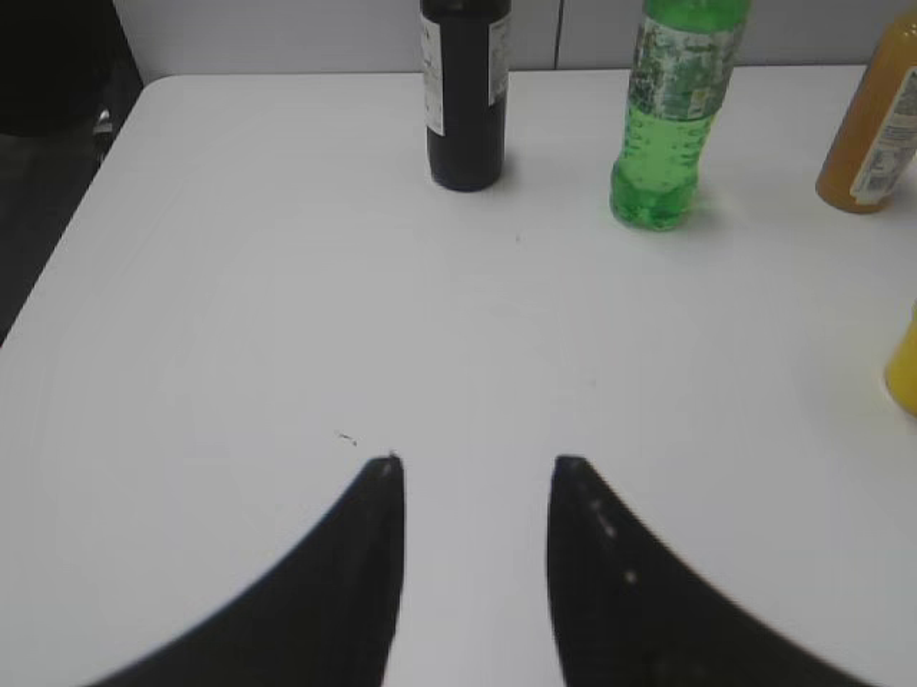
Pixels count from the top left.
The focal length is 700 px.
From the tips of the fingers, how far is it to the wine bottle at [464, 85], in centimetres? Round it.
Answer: 40
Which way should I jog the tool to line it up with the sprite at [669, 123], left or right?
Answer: right
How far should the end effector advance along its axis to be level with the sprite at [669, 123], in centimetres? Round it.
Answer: 35
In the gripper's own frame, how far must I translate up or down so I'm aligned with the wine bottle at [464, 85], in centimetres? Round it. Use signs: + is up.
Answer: 6
